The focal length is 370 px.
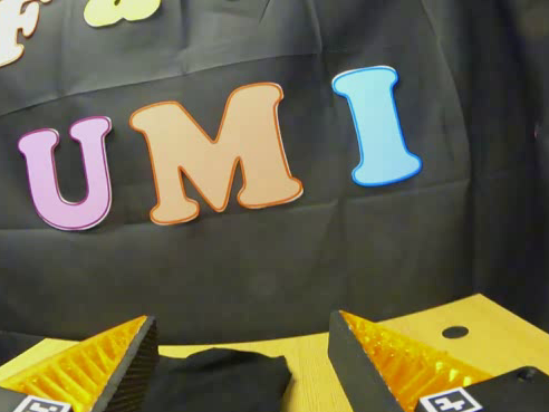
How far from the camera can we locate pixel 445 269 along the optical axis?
3.047 feet

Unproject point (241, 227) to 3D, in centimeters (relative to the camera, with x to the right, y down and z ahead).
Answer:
(-7.4, 5.5, 84.9)

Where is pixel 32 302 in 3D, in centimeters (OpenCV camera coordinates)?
(-65.0, 31.3, 82.1)

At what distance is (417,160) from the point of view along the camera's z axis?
890 mm

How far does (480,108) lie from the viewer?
2.952ft

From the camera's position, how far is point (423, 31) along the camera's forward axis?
0.870m

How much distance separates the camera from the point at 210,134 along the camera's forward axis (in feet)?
2.732

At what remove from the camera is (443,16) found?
2.824 ft

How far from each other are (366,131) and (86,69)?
744mm

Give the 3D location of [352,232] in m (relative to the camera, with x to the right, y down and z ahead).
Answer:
(0.190, 0.073, 0.879)

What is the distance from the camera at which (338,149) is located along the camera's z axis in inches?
33.98

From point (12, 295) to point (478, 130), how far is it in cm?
140.7

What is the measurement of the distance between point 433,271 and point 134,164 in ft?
2.730

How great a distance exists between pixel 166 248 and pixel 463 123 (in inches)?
33.75

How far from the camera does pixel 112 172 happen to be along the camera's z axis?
0.816 m

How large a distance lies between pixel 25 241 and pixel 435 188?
1.092 m

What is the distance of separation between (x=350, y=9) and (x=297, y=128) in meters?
0.418

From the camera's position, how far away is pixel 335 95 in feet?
2.794
